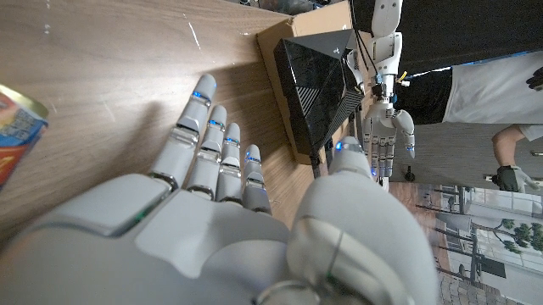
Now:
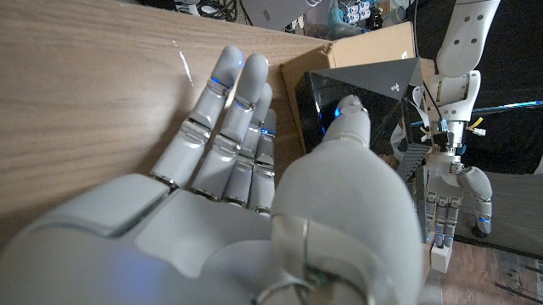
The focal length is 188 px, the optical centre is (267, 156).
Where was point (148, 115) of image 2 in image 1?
[175, 69]
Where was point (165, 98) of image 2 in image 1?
[183, 57]
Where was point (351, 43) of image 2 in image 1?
[307, 17]
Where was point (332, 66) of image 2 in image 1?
[295, 34]
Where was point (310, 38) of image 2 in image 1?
[274, 13]
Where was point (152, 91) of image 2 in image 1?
[175, 51]
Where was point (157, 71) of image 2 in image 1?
[176, 37]
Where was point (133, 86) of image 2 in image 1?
[163, 48]
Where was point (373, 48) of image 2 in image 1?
[321, 21]
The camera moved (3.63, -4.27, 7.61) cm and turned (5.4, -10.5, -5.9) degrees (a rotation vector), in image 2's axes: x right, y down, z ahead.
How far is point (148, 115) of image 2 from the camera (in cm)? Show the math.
Same point in image 1: (175, 69)
Lens distortion: small, but non-square pixels can throw off triangulation
Depth by eye ≈ 13.4 cm
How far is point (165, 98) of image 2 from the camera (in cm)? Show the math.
Same point in image 1: (183, 57)
Lens distortion: small, but non-square pixels can throw off triangulation
Depth by eye ≈ 14.1 cm
